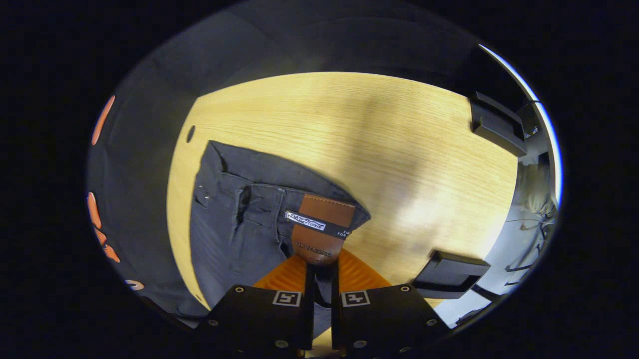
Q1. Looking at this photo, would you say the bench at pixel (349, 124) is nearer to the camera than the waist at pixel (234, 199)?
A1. Yes

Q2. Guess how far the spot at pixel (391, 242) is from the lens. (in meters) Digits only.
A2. 0.129

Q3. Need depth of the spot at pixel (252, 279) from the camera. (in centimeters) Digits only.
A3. 16.0

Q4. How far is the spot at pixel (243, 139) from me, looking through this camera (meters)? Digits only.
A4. 0.210

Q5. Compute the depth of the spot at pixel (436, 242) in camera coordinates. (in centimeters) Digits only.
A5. 11.2

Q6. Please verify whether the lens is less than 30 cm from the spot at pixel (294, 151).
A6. Yes

